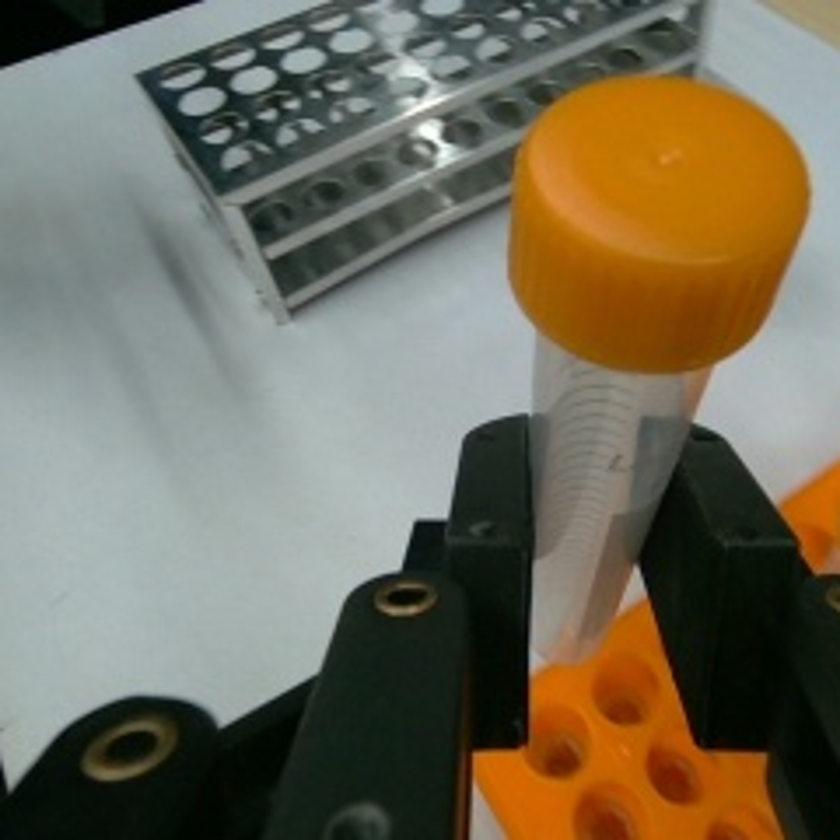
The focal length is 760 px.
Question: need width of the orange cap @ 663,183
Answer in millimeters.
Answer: 19 millimeters

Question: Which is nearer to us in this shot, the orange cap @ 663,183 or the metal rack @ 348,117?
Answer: The orange cap

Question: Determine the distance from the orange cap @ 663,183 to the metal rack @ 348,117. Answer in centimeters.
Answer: 28.6 centimeters

